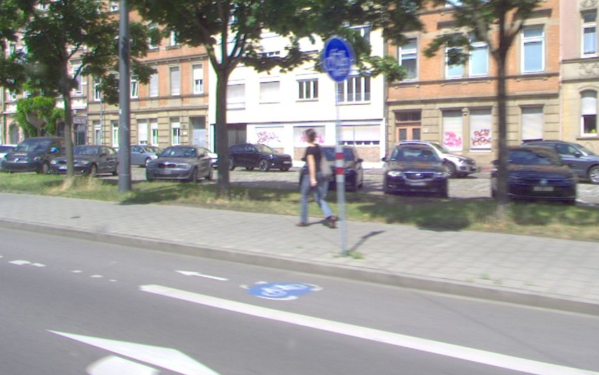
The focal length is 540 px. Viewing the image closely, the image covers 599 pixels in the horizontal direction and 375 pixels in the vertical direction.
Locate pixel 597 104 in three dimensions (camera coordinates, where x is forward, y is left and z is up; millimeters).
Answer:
(22784, -13445, 3567)

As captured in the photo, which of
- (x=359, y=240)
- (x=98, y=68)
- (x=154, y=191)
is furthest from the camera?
(x=98, y=68)

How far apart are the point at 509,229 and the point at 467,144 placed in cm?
1902

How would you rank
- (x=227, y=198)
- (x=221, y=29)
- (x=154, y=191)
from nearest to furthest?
(x=227, y=198), (x=221, y=29), (x=154, y=191)

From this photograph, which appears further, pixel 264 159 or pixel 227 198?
pixel 264 159

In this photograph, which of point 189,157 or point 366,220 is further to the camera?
point 189,157

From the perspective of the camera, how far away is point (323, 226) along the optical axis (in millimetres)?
9702

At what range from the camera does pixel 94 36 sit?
60.7 feet

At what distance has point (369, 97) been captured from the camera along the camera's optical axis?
3468 cm

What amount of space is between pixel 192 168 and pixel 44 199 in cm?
582

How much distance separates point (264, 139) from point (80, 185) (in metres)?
18.1

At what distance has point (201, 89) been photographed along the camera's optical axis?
38895 millimetres

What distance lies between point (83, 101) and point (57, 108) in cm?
332

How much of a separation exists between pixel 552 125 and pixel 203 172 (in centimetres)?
1581

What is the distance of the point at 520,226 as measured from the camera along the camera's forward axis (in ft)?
29.0

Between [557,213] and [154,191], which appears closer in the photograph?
[557,213]

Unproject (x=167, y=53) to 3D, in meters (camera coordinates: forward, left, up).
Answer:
(40.49, 9.44, 9.39)

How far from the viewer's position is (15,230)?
11.6 m

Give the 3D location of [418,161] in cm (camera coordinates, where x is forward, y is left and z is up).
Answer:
(1441, -323, 67)

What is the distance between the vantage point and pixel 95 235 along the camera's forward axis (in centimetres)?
1059

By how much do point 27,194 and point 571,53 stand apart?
22040 mm

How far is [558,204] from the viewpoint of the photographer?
40.6ft

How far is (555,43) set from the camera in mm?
23667
